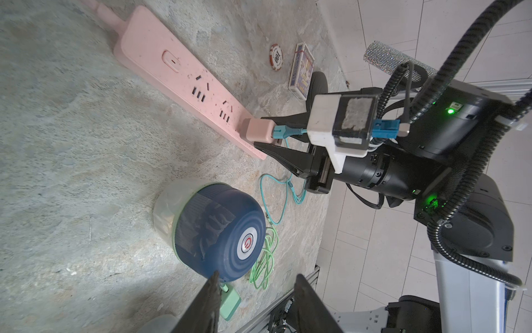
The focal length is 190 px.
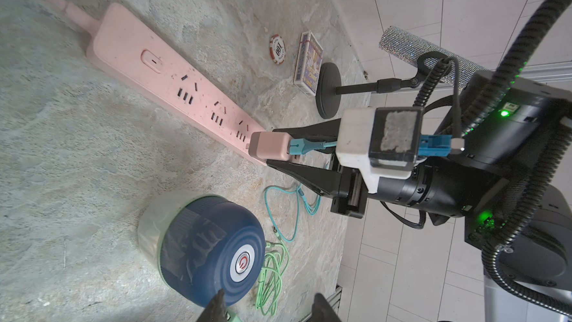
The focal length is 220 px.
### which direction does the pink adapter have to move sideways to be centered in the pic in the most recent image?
Right.

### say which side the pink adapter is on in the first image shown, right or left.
Left.

